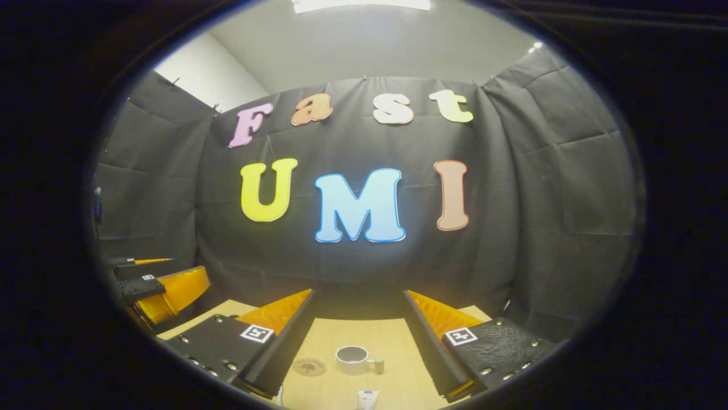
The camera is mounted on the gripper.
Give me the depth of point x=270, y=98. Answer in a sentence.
The range from the camera to point x=270, y=98 is 84 centimeters.

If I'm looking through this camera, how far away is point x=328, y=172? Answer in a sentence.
From the viewpoint of this photo, point x=328, y=172 is 75 centimeters away.

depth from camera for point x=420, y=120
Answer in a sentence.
Point x=420, y=120 is at a depth of 79 centimeters.

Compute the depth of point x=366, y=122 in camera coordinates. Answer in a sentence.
Measured from the camera, point x=366, y=122 is 79 centimeters away.

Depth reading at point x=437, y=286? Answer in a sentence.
The camera is separated from point x=437, y=286 by 67 centimeters.

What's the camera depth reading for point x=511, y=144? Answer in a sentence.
Relative to the camera, point x=511, y=144 sits at a depth of 74 centimeters.

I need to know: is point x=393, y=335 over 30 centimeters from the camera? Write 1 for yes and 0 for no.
1

